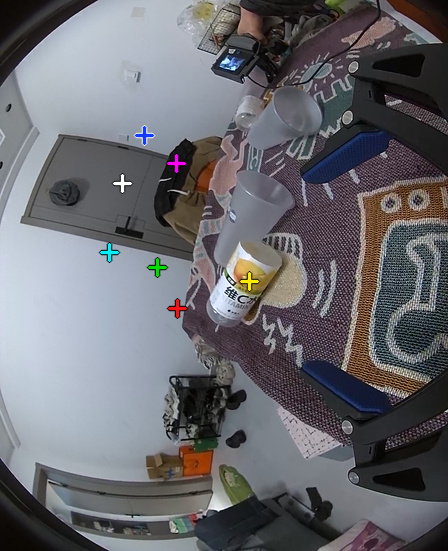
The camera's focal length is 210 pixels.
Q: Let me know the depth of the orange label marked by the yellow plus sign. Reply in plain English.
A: The orange label marked by the yellow plus sign sits 0.9 feet from the camera.
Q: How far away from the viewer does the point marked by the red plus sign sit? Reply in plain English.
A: From the lens, the point marked by the red plus sign is about 5.5 feet away.
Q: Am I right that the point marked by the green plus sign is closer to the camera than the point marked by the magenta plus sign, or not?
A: No.
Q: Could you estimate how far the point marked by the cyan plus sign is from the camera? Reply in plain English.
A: Along the camera's viewing axis, the point marked by the cyan plus sign is 4.7 feet out.
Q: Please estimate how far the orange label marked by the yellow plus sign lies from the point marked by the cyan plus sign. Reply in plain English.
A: Straight-line distance, the orange label marked by the yellow plus sign to the point marked by the cyan plus sign: 5.1 feet.
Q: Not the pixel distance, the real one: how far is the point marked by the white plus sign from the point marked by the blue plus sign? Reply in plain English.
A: The point marked by the white plus sign and the point marked by the blue plus sign are 1.5 feet apart.
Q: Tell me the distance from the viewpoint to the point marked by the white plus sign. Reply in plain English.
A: The point marked by the white plus sign is at a depth of 4.8 feet.
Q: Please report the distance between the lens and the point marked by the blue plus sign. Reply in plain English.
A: In camera coordinates, the point marked by the blue plus sign has a depth of 4.3 feet.
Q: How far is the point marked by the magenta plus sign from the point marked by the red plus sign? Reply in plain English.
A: The distance of the point marked by the magenta plus sign from the point marked by the red plus sign is about 3.7 feet.
